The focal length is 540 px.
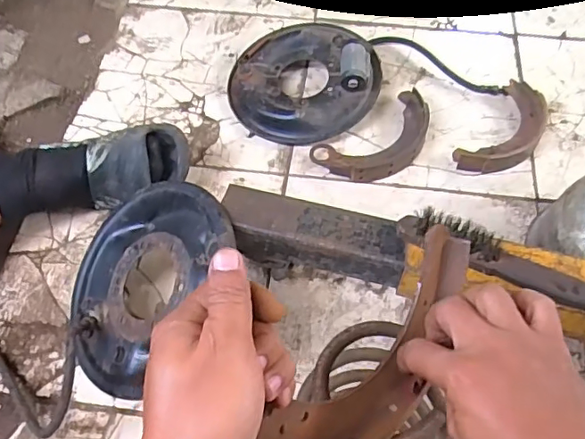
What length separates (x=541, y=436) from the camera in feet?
0.937

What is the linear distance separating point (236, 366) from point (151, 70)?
872 millimetres

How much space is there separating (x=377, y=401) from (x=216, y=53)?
822 millimetres

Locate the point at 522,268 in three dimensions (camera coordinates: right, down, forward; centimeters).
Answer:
(25.1, 5.3, 58.4)

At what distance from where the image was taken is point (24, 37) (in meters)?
1.044

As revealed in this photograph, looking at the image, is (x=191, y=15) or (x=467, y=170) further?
(x=191, y=15)

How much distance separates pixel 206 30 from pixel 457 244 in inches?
32.34

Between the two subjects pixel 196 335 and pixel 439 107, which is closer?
pixel 196 335

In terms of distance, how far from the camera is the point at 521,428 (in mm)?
291

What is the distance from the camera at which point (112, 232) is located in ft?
2.463

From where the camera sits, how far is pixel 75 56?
3.343 feet

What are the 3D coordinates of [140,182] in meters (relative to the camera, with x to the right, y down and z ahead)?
(-0.223, -0.054, 0.787)

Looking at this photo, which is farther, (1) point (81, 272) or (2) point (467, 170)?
(2) point (467, 170)

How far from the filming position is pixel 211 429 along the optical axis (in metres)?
0.243

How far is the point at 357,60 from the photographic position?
35.47 inches

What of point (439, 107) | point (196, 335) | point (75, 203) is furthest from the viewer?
point (439, 107)

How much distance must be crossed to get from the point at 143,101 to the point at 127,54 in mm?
130

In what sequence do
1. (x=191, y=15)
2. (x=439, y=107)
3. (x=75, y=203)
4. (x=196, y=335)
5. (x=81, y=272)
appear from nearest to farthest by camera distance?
(x=196, y=335) < (x=81, y=272) < (x=75, y=203) < (x=439, y=107) < (x=191, y=15)

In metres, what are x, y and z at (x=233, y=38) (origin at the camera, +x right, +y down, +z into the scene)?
(-0.117, -0.356, 1.056)

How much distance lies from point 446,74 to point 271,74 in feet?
1.064

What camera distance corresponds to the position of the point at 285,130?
907 millimetres

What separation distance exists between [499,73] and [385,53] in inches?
8.38

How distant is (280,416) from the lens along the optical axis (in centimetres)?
31.3
